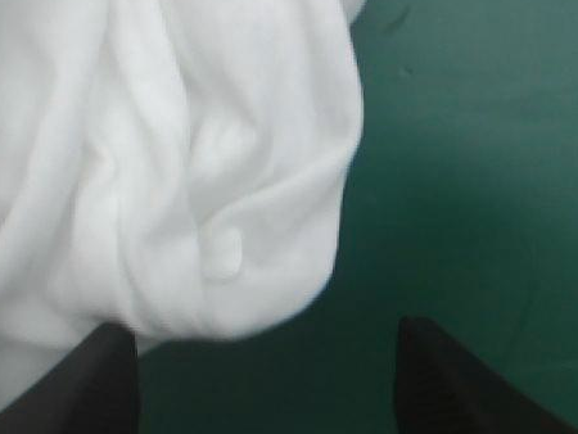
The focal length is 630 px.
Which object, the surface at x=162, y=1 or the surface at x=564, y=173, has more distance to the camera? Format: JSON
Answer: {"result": "surface at x=564, y=173"}
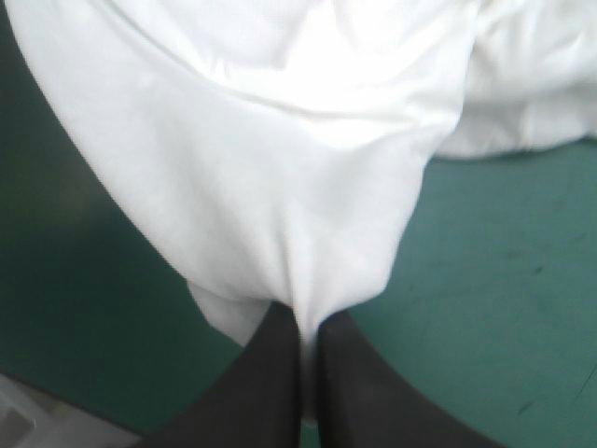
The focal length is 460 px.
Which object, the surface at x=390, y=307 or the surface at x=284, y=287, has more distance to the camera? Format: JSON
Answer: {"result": "surface at x=390, y=307"}
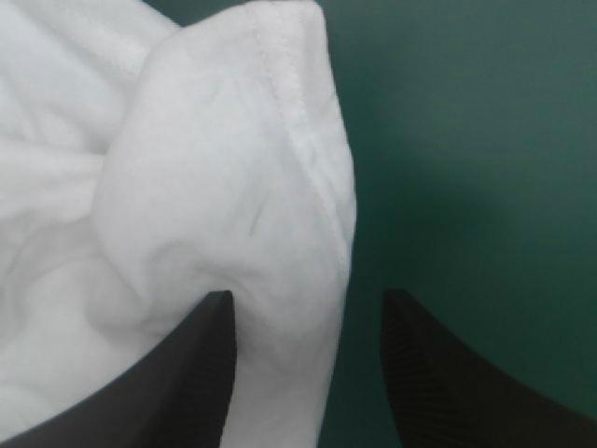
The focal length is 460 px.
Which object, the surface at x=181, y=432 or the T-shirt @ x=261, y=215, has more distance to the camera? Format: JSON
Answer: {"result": "T-shirt @ x=261, y=215"}
